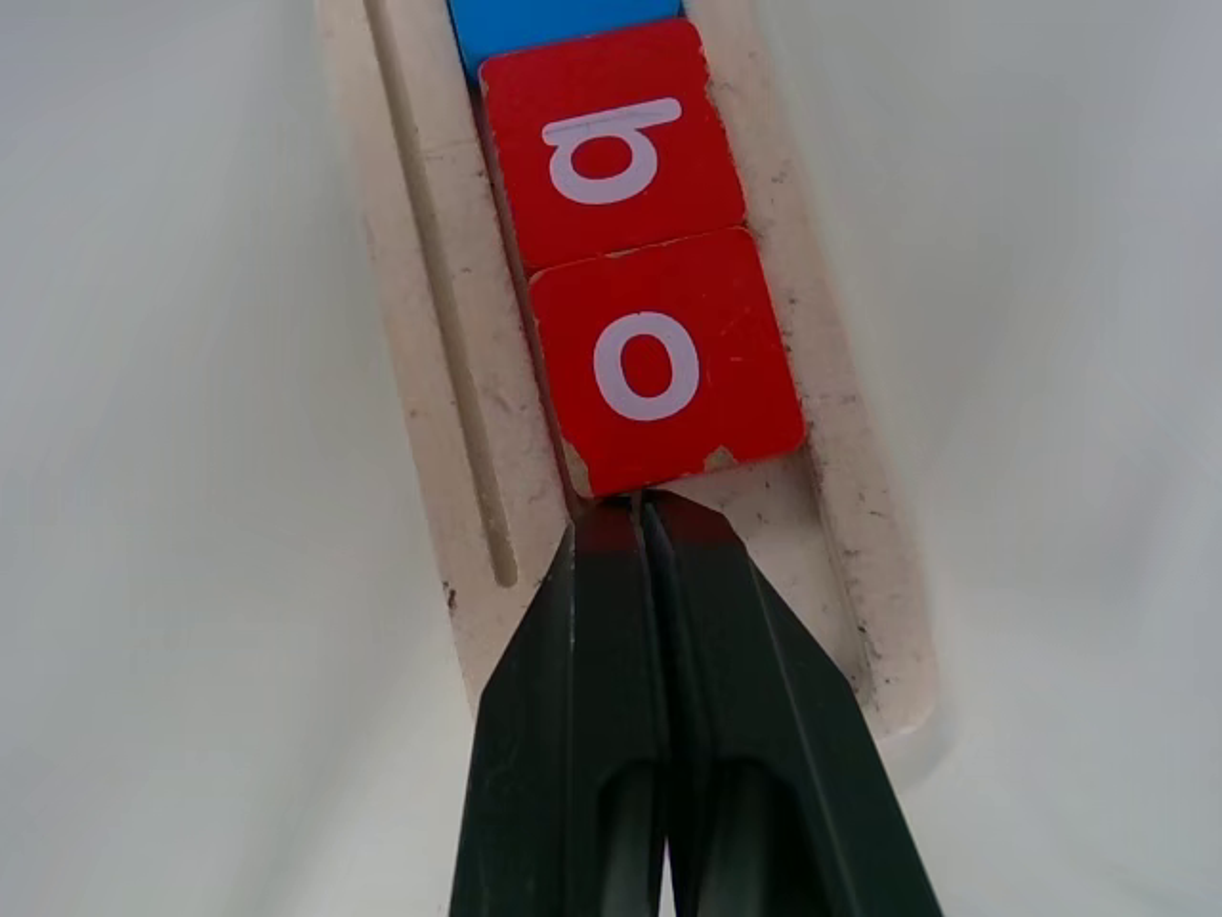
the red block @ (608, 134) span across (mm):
29
